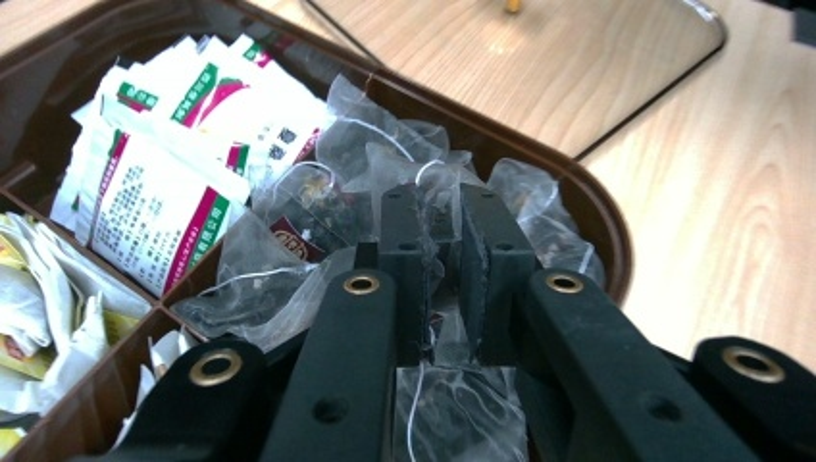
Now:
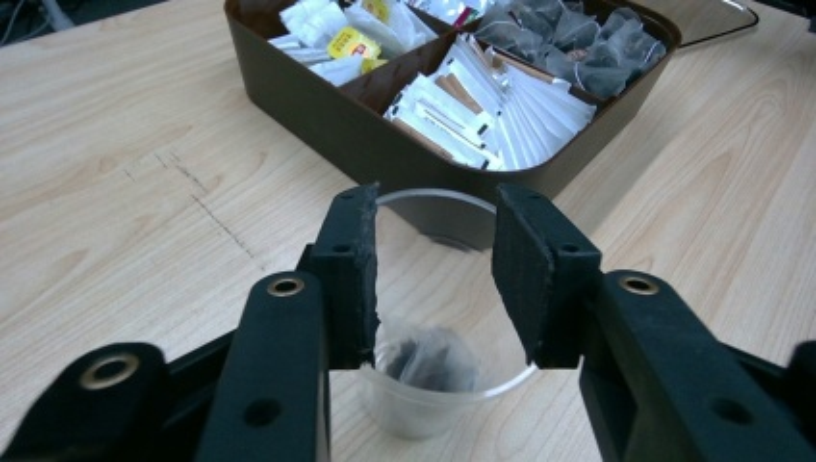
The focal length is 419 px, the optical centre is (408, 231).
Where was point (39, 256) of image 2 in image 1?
out of view
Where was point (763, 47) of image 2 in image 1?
[739, 82]
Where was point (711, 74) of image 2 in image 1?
[671, 171]
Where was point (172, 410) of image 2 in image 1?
on the gripper
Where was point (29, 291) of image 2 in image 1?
out of view
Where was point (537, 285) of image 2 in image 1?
on the gripper
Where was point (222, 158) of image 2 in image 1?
out of view
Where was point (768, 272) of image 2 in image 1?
out of view
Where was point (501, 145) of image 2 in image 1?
out of view
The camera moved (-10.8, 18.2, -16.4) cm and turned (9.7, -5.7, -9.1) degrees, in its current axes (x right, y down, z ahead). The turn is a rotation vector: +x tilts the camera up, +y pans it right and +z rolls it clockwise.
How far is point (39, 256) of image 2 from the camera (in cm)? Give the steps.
Same point in image 1: out of view, so can't triangulate
Depth ≈ 22.0 cm
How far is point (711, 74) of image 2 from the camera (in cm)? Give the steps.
Same point in image 1: (671, 171)
Lens distortion: small
With the camera's turn undone = (671, 171) rotated by (-9.7, 5.7, 9.1) degrees = (734, 289)
Shift in y = 289 - 74 = 215 px
Pixels from centre = 289 - 231 = 58 px
Depth = (focal length · move down - pixels from centre · move ahead) / shift = (419 · 18.2 - 58 · (-16.4)) / 215 = (7625.8 - (-951.2)) / 215 = 8577 / 215 = 39.9 cm
